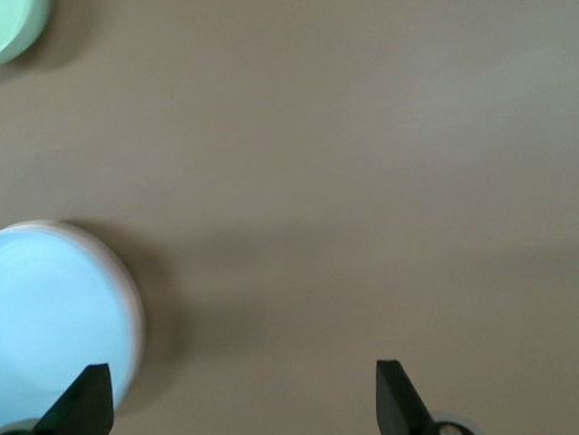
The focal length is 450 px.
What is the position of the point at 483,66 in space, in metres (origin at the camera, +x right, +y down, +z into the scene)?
(0.160, -0.125, 0.371)

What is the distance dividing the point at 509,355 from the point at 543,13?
28.4 centimetres

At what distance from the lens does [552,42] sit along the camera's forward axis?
362mm

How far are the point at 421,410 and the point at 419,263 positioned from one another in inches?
11.22

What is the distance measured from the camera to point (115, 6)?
406 millimetres

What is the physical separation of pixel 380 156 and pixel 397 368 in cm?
27.0

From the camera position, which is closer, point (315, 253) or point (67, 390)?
point (67, 390)

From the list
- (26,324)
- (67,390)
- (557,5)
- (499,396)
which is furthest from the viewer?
(26,324)

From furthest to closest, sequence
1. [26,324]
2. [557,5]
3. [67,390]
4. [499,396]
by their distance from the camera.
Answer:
[26,324], [499,396], [557,5], [67,390]

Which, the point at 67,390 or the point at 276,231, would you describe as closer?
the point at 67,390

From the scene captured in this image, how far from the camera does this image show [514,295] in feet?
1.259

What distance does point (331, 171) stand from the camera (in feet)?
1.297

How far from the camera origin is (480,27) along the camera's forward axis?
36.8cm

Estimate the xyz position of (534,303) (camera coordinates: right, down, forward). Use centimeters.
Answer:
(20.5, 7.2, 38.2)

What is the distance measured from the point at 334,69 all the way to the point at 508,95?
0.475ft

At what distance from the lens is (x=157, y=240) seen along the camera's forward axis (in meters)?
0.421

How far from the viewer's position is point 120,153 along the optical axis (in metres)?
0.419

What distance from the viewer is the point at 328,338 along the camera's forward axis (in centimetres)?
40.9

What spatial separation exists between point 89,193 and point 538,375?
435 mm

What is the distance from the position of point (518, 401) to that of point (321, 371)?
0.168m

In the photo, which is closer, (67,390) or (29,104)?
(67,390)

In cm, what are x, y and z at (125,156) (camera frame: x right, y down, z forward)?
(-15.5, -5.8, 41.9)

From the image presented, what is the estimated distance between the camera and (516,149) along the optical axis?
373 millimetres
